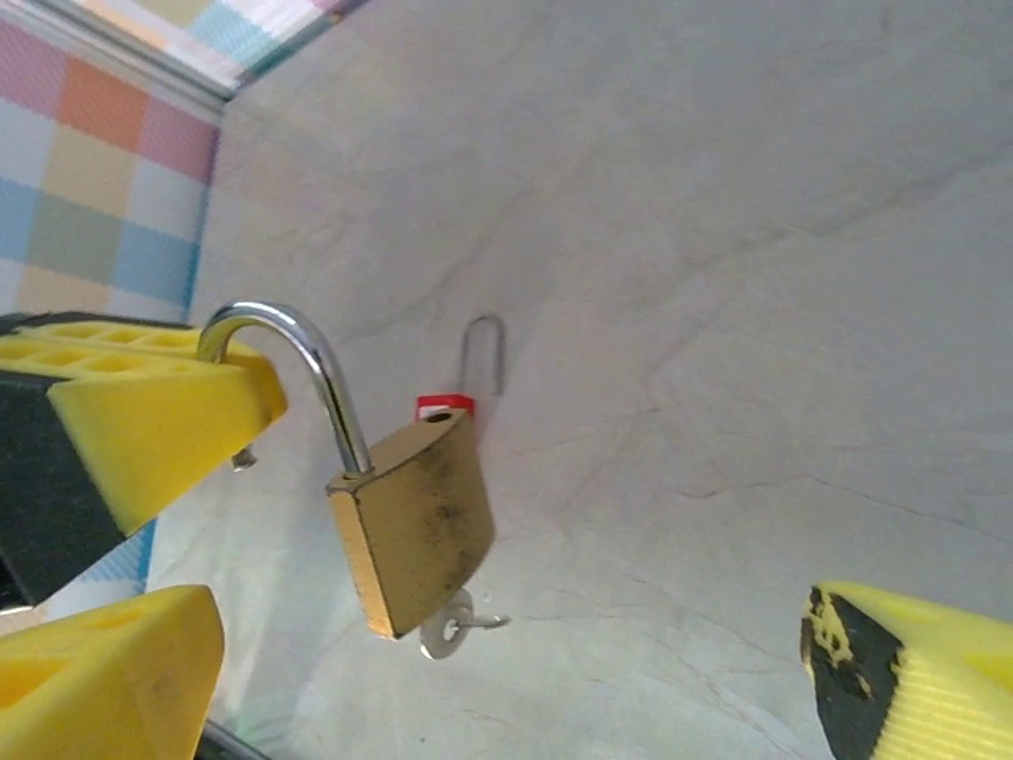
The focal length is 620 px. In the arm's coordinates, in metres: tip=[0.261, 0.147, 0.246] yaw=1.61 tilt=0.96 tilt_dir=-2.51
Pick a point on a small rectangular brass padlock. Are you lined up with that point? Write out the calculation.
Small rectangular brass padlock: pixel (415, 531)
Going straight down, the gripper lands at: (842, 580)
Error right in the image ≈ -0.050 m
Error up in the image ≈ 0.016 m
Image right, in the arm's axes = (cos(yaw), sin(yaw)) = (cos(1.61), sin(1.61)) = (-0.039, 0.999)
Image up, in the arm's axes = (-sin(yaw), cos(yaw)) = (-0.999, -0.039)
Move = error right * image right + error up * image up = -0.050 * (-0.039, 0.999) + 0.016 * (-0.999, -0.039) = (-0.014, -0.051) m
New position = tip + move = (0.261, 0.147) + (-0.014, -0.051) = (0.247, 0.096) m
Distance to move = sqrt((-0.014)^2 + (-0.051)^2) = 0.053 m
Lined up (within 0.02 m)? 0.053 >= 0.02, so no
